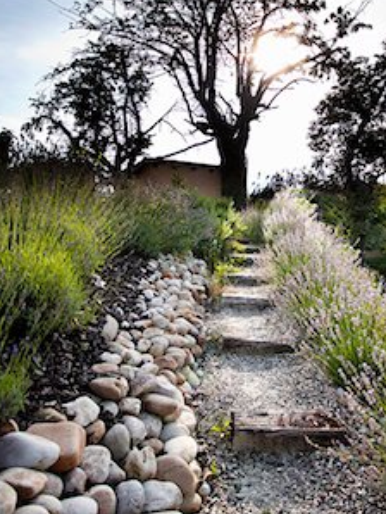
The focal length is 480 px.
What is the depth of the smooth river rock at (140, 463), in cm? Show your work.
Edges: (143, 446), (143, 481)
True span ≈ 15.1 cm
Span in the image = 481 - 446 = 35 px
Distance from the camera = focal length * true span / span in the image = 480 * 15.1 / 35 = 207.1 cm
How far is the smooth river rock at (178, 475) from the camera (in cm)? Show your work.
Edges: (156, 460), (197, 486)
True span ≈ 21.5 cm
Span in the image = sqrt((197 - 156)^2 + (486 - 460)^2) = 49 px
Distance from the camera = focal length * true span / span in the image = 480 * 21.5 / 49 = 210.6 cm
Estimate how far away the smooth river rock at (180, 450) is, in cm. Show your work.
Edges: (164, 448), (197, 448)
True span ≈ 16.2 cm
Span in the image = 197 - 164 = 33 px
Distance from the camera = focal length * true span / span in the image = 480 * 16.2 / 33 = 235.6 cm
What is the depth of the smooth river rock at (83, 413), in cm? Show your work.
Edges: (73, 400), (93, 423)
True span ≈ 13.3 cm
Span in the image = sqrt((93 - 73)^2 + (423 - 400)^2) = 30 px
Distance from the camera = focal length * true span / span in the image = 480 * 13.3 / 30 = 212.8 cm
